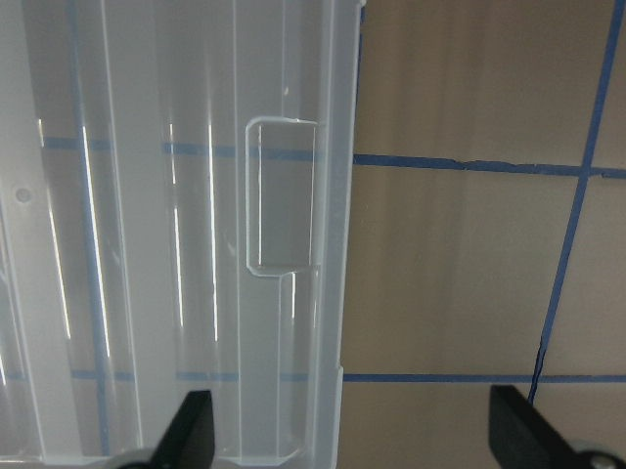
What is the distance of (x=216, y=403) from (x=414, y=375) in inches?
8.62

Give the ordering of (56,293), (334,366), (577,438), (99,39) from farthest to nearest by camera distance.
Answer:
(577,438), (56,293), (99,39), (334,366)

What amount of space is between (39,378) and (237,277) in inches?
9.26

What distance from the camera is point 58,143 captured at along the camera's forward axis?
0.402m

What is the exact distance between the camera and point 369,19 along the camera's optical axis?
391 millimetres

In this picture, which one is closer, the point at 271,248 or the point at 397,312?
the point at 271,248

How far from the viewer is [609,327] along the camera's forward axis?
50.5 cm

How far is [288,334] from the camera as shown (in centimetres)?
47.7

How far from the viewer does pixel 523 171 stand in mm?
442

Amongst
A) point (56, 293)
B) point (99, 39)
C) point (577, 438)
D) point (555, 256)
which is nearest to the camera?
point (99, 39)

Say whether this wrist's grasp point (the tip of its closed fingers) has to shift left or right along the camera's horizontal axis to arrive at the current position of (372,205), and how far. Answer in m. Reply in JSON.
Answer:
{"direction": "right", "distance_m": 0.044}

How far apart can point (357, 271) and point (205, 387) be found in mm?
207

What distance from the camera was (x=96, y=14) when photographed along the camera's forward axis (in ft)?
1.227

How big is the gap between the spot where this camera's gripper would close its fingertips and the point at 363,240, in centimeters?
29.8

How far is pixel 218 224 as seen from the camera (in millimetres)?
435

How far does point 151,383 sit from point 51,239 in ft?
0.587

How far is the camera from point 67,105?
1.290 ft

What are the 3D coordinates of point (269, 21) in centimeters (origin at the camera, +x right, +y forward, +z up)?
(-3.9, 38.6, 18.1)

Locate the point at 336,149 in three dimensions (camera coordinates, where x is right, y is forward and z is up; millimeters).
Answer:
(11, 237, 44)

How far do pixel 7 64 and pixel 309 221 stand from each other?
0.957 ft

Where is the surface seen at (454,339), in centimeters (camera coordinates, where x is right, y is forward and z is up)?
(15.1, 49.4, -11.4)

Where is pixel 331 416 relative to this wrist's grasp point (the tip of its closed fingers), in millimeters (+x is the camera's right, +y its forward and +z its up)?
(-1, 143, -64)

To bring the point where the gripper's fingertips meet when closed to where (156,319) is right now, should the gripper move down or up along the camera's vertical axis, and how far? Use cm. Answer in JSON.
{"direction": "down", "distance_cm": 2.8}

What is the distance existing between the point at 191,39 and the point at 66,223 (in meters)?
0.204

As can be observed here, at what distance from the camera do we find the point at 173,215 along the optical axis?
430 millimetres

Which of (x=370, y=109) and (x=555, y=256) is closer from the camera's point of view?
(x=370, y=109)

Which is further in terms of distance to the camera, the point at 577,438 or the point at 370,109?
the point at 577,438
